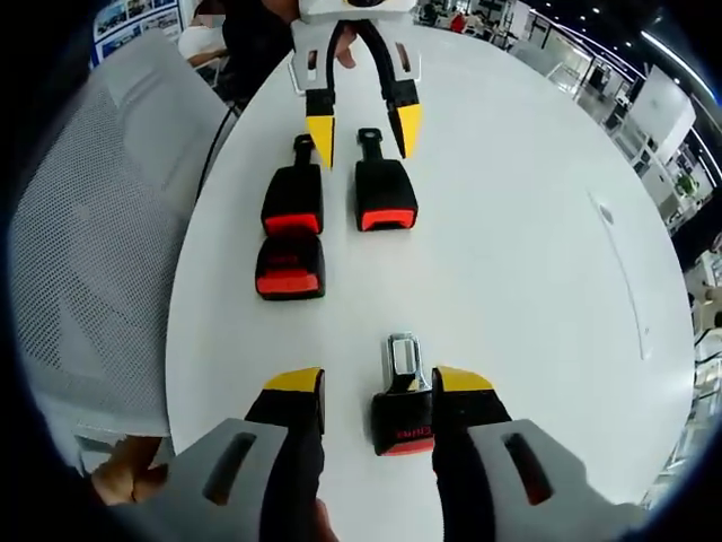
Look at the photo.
Which has the larger distance to the camera, the spot at (481,151) or the spot at (216,207)? Tell me briefly. the spot at (481,151)
Depth estimate for the spot at (272,89), please. Tell me briefly. 13.1 inches or so.
Tell me if the spot at (285,110) is nearer to the camera than 30 inches. Return a boolean. true
Estimate the distance from the camera to the spot at (381,281). Answer in a sentence. The spot at (381,281) sits about 7.4 inches away.
distance camera the spot at (248,113)
Answer in a sentence. The spot at (248,113) sits about 11.6 inches away.
Give the depth of the spot at (420,290) relative to the camera. Tell me briefly. 7.3 inches.
